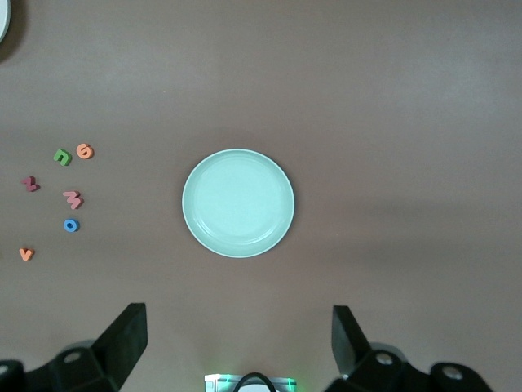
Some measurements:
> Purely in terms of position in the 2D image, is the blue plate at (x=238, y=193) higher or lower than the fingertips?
In the 2D image, the blue plate at (x=238, y=193) appears higher than the fingertips.
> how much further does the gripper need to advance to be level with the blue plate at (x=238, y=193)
Roughly 415 millimeters ahead of the tips.
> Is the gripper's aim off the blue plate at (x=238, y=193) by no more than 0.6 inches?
no
